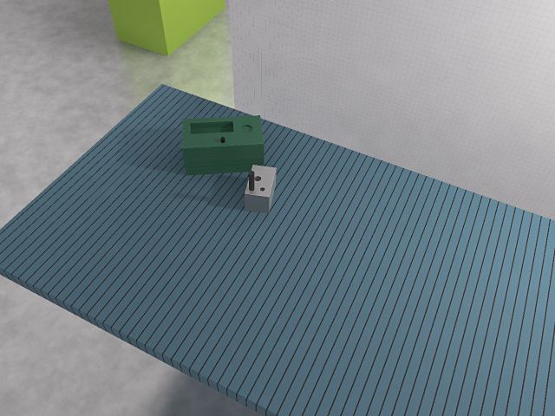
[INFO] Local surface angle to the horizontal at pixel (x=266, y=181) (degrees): 0
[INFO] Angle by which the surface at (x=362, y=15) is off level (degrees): 90
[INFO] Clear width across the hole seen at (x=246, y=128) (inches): 0.9
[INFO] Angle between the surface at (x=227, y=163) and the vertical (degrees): 0
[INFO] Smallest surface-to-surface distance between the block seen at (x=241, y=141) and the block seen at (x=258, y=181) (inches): 1.0
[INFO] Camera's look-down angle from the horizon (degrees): 50
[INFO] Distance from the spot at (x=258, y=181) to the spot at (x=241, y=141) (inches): 3.2
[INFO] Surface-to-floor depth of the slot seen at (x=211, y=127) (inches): 0.5
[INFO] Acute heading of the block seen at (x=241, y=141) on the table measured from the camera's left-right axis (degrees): 6
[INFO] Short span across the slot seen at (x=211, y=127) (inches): 1.2
